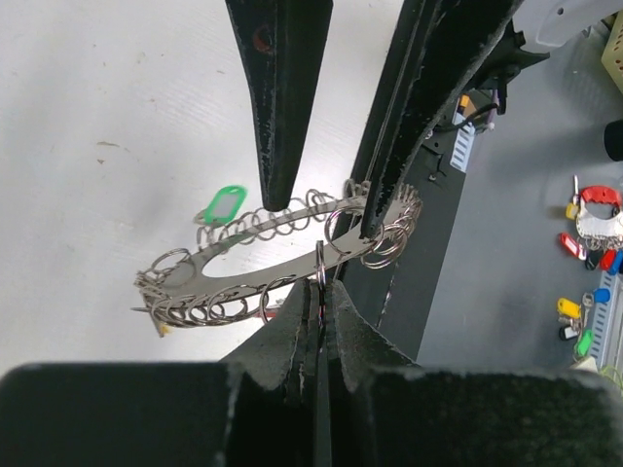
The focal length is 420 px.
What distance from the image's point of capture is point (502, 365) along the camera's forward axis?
56.6 cm

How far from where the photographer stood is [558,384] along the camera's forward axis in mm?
32

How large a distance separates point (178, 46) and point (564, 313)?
63.1 cm

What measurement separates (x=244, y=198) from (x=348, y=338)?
0.344m

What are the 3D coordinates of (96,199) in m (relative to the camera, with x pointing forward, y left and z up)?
(0.368, 0.184, 0.029)

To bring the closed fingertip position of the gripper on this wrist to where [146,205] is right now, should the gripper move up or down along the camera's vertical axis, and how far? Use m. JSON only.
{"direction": "up", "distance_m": 0.044}

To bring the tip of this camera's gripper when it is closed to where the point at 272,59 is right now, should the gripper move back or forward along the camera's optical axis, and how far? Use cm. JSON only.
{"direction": "back", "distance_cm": 5.0}

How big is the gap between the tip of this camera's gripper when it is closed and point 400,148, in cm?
6.3

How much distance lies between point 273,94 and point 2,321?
1.127 feet

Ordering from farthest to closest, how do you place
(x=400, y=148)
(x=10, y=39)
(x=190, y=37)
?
(x=190, y=37) → (x=10, y=39) → (x=400, y=148)

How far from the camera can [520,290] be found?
1.927 ft

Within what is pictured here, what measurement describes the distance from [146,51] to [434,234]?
37.2cm

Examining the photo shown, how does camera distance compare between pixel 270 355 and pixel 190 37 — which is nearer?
pixel 270 355

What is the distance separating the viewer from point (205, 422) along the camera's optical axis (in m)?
0.031

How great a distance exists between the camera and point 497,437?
0.030m

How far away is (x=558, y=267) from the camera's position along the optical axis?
626 millimetres

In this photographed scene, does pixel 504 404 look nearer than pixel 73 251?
Yes

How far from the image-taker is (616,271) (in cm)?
68.7

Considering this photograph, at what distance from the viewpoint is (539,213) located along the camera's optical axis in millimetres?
613

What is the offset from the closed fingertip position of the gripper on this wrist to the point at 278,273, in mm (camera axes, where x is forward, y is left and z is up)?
(16, 17, 4)

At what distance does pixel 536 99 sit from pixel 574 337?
0.369m

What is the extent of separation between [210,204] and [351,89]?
20.9 centimetres

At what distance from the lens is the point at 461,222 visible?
0.546 metres

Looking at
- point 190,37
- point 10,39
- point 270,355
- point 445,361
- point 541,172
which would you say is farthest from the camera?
point 541,172

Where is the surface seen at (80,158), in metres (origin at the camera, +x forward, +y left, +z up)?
(0.365, 0.196, 0.064)

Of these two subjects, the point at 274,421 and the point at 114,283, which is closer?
the point at 274,421

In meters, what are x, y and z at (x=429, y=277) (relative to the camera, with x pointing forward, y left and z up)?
(0.517, -0.146, -0.055)
